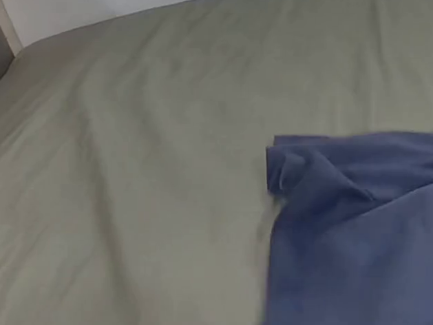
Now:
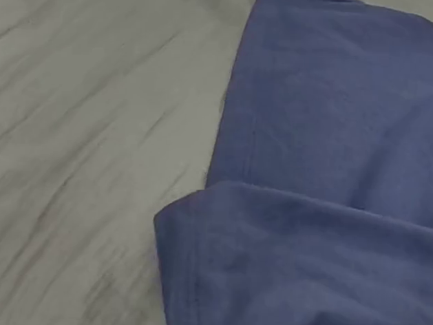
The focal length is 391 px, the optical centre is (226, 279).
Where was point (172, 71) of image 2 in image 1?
out of view
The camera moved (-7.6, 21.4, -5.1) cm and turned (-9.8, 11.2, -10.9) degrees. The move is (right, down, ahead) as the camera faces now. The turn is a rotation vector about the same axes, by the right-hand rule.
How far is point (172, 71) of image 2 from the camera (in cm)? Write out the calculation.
Match in image 1: out of view, so can't triangulate
Depth by eye: about 20.4 cm
